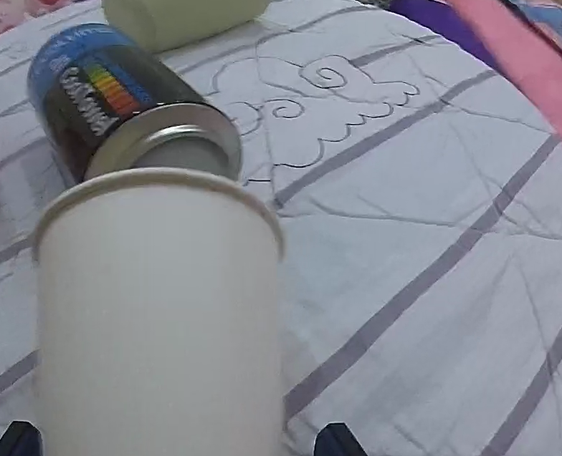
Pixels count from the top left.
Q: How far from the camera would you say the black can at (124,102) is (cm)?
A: 13.8
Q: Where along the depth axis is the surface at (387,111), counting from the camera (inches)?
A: 9.5
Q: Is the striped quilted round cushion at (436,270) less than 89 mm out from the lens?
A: no
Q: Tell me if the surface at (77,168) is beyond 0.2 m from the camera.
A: no
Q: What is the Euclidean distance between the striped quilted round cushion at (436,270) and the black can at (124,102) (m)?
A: 0.129
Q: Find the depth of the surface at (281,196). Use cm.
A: 19.0
